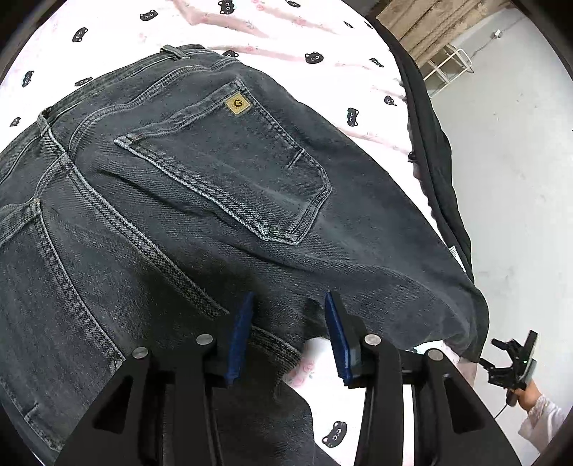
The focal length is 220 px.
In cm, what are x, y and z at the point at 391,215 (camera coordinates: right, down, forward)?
(12.0, -3.0, 23.0)

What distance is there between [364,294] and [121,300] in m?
0.174

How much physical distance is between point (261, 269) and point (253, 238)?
0.020 m

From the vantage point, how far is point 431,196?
13.63 inches

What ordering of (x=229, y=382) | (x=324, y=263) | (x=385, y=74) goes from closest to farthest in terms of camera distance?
(x=229, y=382) < (x=324, y=263) < (x=385, y=74)

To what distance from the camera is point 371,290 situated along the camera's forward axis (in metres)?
0.164

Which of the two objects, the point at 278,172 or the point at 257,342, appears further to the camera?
the point at 278,172

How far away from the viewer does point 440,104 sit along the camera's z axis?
1.121 metres

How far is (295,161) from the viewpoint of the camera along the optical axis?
0.692 ft

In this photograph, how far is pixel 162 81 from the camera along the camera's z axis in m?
0.151

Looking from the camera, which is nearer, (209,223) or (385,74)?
(209,223)

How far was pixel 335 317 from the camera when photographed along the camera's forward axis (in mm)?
96

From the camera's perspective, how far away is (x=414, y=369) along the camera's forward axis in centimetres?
6.4

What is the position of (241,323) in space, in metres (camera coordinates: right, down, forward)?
(-0.020, 0.037, 0.092)

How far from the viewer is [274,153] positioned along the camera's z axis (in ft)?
0.668

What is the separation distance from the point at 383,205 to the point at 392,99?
28.8 centimetres

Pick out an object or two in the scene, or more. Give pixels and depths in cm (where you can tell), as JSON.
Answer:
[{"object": "jeans", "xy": [221, 186], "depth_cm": 13.8}, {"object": "bed", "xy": [286, 36]}]

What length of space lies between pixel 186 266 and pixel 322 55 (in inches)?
15.80
